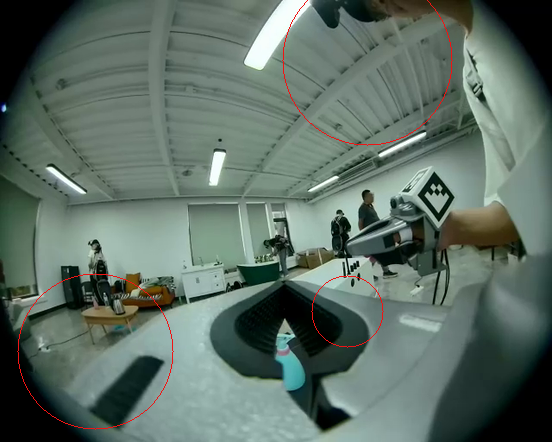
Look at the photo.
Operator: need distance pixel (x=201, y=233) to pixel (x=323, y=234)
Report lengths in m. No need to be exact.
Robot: 4.5 metres
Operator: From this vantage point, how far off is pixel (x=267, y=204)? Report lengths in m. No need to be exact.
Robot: 4.7 metres
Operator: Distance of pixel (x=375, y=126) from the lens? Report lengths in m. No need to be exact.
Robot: 1.9 metres
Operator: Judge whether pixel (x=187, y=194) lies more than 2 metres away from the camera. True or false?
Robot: true
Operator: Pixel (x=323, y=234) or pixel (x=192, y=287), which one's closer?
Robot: pixel (x=192, y=287)
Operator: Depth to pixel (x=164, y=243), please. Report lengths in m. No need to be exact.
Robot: 2.7 metres
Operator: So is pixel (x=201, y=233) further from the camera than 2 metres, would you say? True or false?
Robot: true
